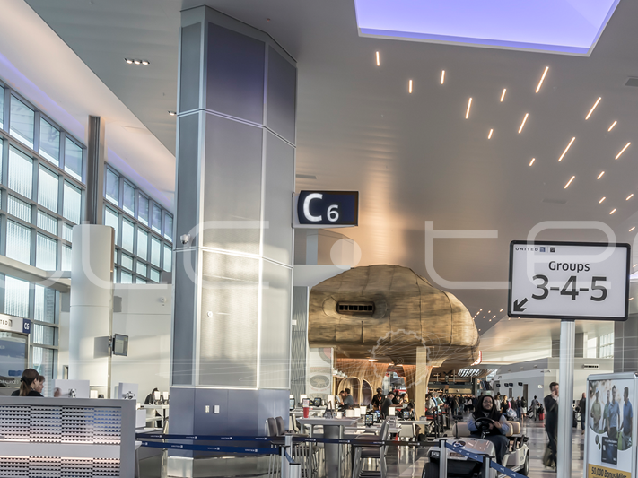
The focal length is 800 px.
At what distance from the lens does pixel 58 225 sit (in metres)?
23.1

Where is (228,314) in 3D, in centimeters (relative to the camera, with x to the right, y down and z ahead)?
(-111, 94, 1013)

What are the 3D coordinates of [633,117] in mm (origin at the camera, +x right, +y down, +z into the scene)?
(5502, -2143, 13637)

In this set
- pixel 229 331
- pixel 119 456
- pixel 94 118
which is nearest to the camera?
pixel 119 456

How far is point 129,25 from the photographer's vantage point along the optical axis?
11002 millimetres

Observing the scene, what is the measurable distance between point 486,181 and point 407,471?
331 inches

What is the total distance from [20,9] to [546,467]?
1232 cm

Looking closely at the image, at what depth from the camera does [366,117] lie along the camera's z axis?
1459 cm

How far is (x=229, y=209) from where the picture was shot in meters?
10.3

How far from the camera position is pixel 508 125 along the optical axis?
14602 millimetres

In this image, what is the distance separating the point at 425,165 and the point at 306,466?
825 cm

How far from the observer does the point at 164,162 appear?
24916mm

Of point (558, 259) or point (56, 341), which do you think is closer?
point (558, 259)

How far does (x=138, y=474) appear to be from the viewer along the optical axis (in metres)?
8.17

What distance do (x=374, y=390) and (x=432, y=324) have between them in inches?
713

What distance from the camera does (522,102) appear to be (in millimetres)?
13258

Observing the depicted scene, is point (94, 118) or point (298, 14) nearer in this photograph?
point (298, 14)

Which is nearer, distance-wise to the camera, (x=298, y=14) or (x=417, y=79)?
(x=298, y=14)

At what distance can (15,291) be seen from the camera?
2084 centimetres

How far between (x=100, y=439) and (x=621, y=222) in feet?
64.9

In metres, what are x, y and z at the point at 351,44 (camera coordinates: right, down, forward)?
(0.46, -2.72, 11.22)

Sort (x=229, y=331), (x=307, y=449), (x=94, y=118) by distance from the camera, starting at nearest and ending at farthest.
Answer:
(x=229, y=331)
(x=307, y=449)
(x=94, y=118)

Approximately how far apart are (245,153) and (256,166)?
8.6 inches
